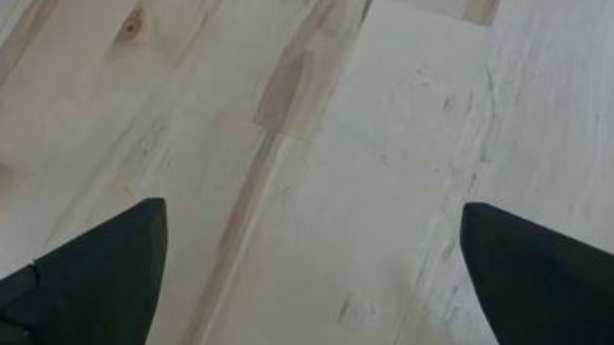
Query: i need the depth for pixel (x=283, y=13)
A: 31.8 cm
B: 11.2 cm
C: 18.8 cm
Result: C
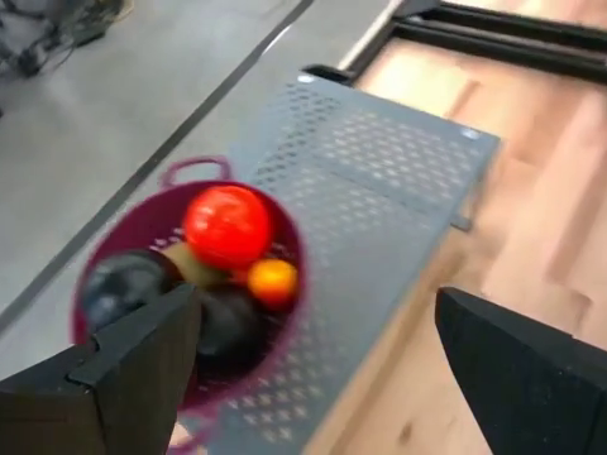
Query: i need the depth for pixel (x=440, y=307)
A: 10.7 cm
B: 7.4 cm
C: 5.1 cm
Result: A
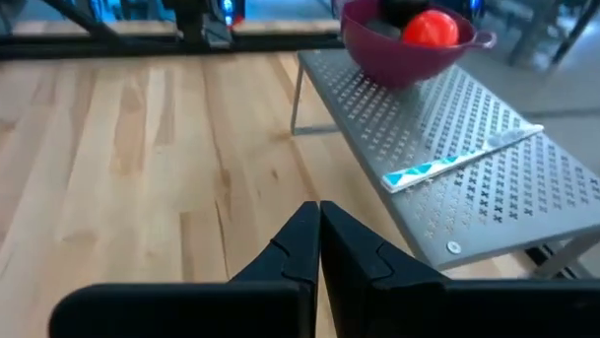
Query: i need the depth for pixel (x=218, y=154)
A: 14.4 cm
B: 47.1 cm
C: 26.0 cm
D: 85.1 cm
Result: B
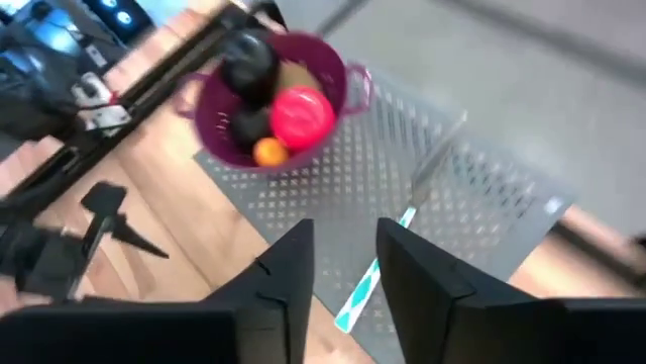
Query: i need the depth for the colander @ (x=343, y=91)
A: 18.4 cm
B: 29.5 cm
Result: B
